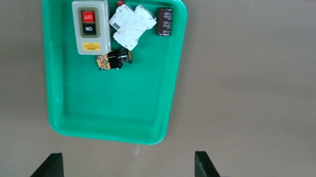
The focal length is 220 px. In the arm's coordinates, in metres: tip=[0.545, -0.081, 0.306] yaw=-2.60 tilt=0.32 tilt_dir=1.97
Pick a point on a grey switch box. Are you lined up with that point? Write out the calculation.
Grey switch box: at (89, 26)
Spot straight below the gripper: (145, 42)
Gap right in the image: about -0.095 m
Gap up in the image: about 0.044 m
Image right, in the arm's axes = (cos(yaw), sin(yaw)) = (cos(-2.60), sin(-2.60)) = (-0.857, -0.516)
Image up, in the arm's axes = (-sin(yaw), cos(yaw)) = (0.516, -0.857)
Move = gap right * image right + gap up * image up = -0.095 * (-0.857, -0.516) + 0.044 * (0.516, -0.857) = (0.104, 0.011) m
Target = tip + move = (0.545, -0.081) + (0.104, 0.011) = (0.649, -0.070) m
Distance to move = sqrt(0.104^2 + 0.011^2) = 0.105 m
Lined up (within 0.02 m)? 0.105 >= 0.02, so no
